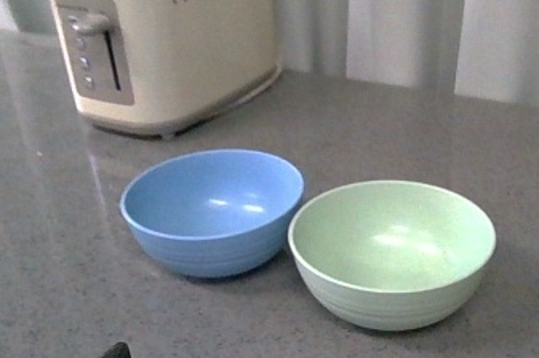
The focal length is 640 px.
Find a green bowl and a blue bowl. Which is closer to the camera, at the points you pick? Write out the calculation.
Green bowl: at (391, 254), depth ≈ 48.2 cm
Blue bowl: at (210, 211), depth ≈ 53.3 cm
Depths: 48.2 < 53.3
Answer: green bowl
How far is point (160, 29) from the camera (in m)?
0.642
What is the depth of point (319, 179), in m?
0.613
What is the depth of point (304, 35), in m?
0.862
